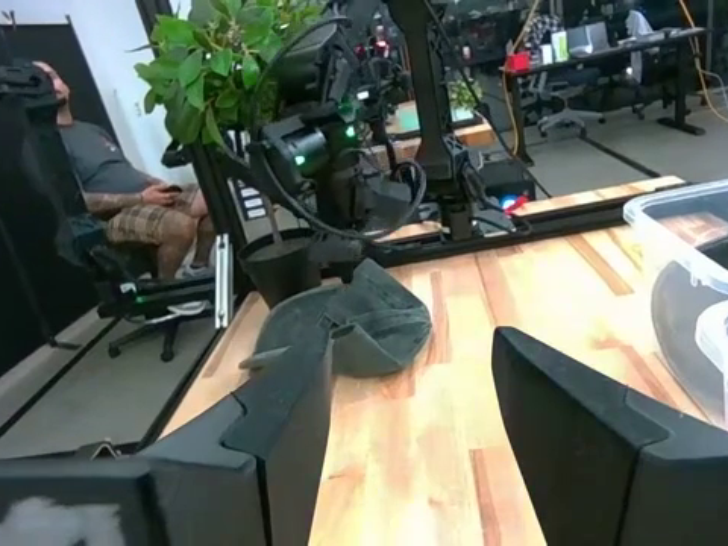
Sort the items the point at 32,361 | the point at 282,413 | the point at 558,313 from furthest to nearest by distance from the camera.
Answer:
the point at 32,361
the point at 558,313
the point at 282,413

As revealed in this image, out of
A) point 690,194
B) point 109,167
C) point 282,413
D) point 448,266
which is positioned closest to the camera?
point 282,413

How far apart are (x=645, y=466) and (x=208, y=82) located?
554 millimetres

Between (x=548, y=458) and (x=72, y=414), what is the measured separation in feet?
8.042

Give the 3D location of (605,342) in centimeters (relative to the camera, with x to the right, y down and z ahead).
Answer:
(24.8, 7.1, 49.8)

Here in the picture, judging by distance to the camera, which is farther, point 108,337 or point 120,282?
point 108,337

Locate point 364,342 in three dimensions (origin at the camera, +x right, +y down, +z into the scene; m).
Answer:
(0.001, 0.071, 0.508)

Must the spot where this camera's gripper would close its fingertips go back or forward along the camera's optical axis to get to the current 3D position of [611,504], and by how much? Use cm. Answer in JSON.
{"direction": "back", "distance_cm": 4.6}

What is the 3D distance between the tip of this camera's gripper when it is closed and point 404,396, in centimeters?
40.0

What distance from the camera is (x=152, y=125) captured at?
3523 millimetres

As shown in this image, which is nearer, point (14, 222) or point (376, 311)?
point (376, 311)

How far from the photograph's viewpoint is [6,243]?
101.03 inches

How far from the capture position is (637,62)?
433.9cm

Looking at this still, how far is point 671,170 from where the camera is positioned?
3.077m

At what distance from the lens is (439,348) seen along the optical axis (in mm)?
555

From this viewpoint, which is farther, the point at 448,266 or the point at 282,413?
the point at 448,266

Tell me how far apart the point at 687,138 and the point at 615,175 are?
93.6 centimetres

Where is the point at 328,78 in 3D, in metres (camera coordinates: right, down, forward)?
(-0.036, -0.198, 0.498)

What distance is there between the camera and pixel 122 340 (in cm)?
262.1

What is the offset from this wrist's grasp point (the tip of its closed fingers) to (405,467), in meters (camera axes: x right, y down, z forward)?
(0.022, 0.144, 0.300)

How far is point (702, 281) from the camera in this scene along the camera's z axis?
29.6cm

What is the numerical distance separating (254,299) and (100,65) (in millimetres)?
3241

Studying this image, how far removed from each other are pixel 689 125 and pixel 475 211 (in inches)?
161.77

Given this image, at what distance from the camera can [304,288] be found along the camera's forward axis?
70.2 centimetres

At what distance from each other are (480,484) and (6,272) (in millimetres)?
2902

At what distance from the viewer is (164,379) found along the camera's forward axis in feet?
7.262

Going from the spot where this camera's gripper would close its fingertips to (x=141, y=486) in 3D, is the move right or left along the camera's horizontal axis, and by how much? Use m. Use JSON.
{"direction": "left", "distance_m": 0.029}
